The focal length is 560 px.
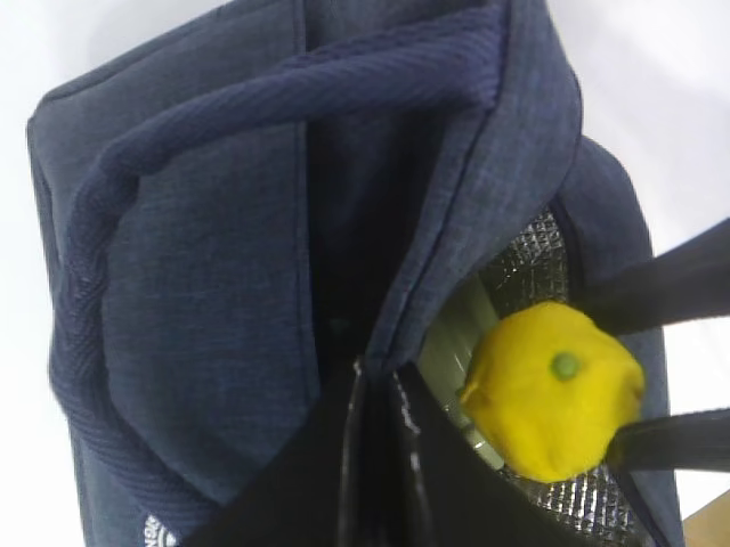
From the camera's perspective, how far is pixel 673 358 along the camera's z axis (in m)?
0.317

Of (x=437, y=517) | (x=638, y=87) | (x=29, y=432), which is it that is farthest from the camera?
(x=638, y=87)

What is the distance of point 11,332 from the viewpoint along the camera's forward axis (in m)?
0.190

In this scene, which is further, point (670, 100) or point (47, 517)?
point (670, 100)

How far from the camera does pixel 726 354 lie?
1.074 ft

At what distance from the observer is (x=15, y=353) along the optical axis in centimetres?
19.1

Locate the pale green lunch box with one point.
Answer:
(456, 343)

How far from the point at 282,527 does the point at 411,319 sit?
46 millimetres

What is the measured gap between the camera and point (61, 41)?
0.203 meters

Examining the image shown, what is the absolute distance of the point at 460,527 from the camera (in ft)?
0.224

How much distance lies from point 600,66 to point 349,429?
0.855 ft

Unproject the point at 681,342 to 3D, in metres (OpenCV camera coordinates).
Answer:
(0.178, 0.049, 0.319)

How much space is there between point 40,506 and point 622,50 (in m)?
0.326

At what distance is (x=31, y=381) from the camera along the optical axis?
7.63 inches

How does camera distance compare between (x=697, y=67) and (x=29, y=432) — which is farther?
(x=697, y=67)

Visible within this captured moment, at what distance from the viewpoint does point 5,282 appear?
0.188 meters

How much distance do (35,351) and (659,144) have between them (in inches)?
11.72

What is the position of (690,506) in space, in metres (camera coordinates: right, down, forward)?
(0.195, 0.151, 0.339)
